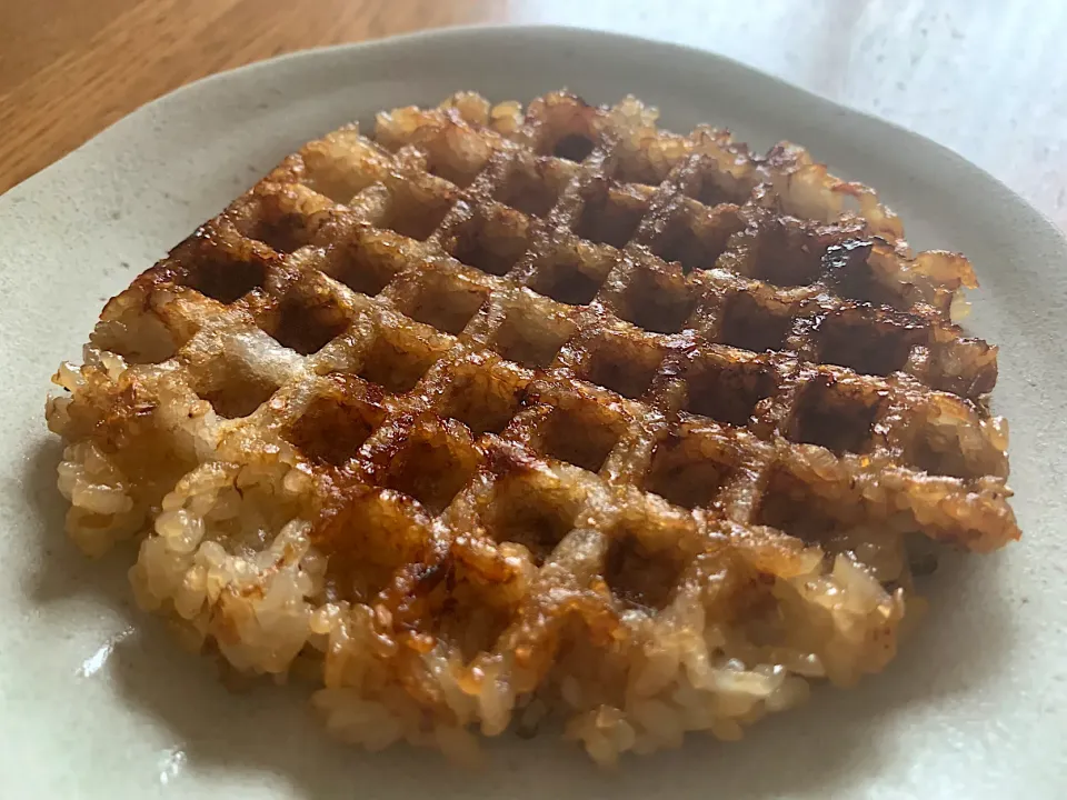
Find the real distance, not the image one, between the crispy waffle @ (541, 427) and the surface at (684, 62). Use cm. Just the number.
10.3
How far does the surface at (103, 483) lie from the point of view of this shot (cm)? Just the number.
19.4
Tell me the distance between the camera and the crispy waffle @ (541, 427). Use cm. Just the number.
19.7
